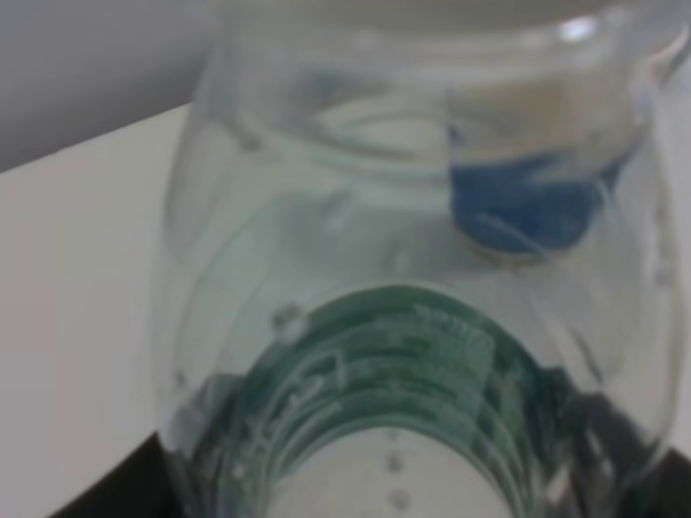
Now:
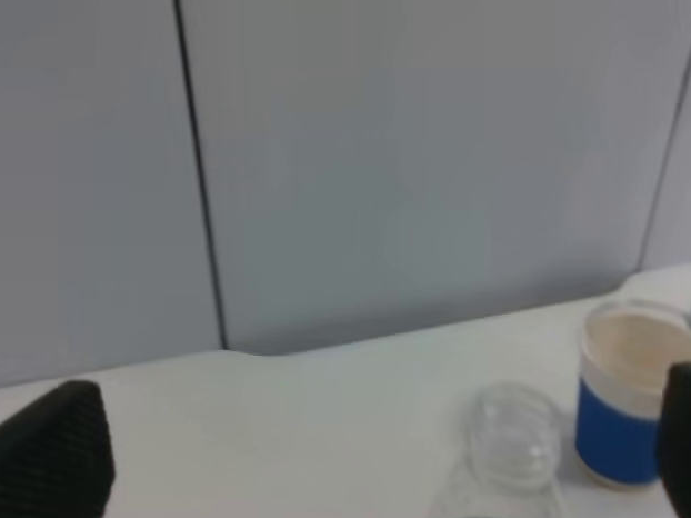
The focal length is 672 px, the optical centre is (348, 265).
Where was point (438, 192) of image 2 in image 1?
out of view
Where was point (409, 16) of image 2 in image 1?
out of view
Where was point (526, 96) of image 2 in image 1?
out of view
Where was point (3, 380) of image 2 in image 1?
out of view
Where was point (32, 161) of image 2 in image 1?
out of view
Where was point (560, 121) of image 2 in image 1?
out of view
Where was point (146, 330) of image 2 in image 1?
out of view
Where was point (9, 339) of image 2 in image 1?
out of view
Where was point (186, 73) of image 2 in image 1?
out of view
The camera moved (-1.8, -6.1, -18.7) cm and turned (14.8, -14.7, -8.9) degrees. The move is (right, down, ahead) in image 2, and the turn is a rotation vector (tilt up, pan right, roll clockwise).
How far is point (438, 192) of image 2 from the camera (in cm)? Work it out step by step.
In image 1: out of view, so can't triangulate
Estimated depth ≈ 54.4 cm
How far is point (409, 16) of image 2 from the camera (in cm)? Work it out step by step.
In image 1: out of view, so can't triangulate
Estimated depth ≈ 45.2 cm
